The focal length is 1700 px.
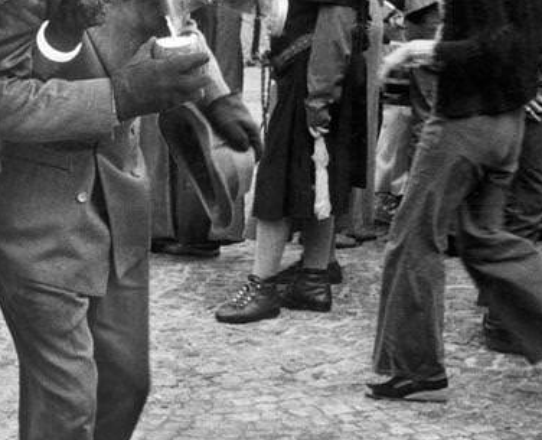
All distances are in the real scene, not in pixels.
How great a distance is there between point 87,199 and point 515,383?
3172 mm

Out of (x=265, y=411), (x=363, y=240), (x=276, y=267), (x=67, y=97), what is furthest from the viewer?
(x=363, y=240)

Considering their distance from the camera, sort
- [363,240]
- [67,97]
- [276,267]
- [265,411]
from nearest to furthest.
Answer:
[67,97], [265,411], [276,267], [363,240]

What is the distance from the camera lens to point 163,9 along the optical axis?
4.03 metres

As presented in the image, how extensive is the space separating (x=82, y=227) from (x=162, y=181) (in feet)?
16.6

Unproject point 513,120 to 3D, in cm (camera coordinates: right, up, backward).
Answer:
(88, 36, -625)

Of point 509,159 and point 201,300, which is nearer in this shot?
point 509,159

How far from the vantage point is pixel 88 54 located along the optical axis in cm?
392

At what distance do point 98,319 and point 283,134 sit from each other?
3.82 meters

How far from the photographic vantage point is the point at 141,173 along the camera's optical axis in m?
4.16

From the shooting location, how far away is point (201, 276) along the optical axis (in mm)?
8516

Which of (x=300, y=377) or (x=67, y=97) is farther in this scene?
(x=300, y=377)

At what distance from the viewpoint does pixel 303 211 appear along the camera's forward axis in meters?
7.67

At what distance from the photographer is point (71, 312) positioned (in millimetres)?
3907

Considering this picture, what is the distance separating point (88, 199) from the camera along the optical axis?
3961 millimetres

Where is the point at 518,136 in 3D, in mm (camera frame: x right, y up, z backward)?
(894, 304, -6270)

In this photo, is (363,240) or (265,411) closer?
(265,411)

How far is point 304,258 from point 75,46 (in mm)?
4181

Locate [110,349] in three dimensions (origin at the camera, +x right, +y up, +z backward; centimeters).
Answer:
(-39, -32, -412)

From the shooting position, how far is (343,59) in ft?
25.2

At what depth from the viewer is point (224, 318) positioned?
755 centimetres

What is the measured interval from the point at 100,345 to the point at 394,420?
227 cm

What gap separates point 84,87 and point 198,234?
512 cm
